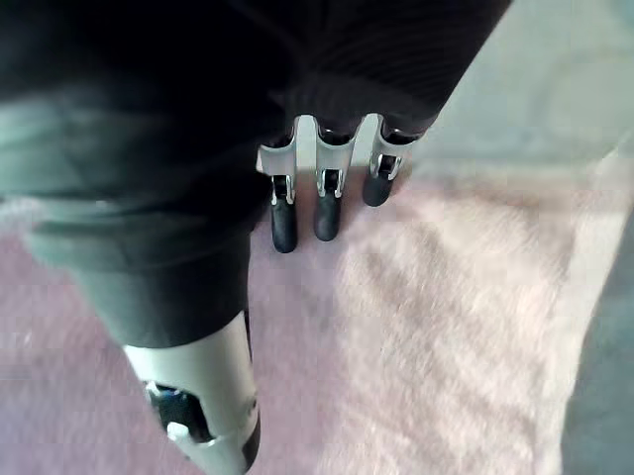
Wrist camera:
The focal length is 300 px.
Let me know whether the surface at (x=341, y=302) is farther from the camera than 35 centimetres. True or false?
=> false
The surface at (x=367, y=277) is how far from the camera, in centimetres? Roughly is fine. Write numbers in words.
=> twenty centimetres
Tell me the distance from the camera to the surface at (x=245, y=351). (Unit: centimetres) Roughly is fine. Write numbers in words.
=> nine centimetres
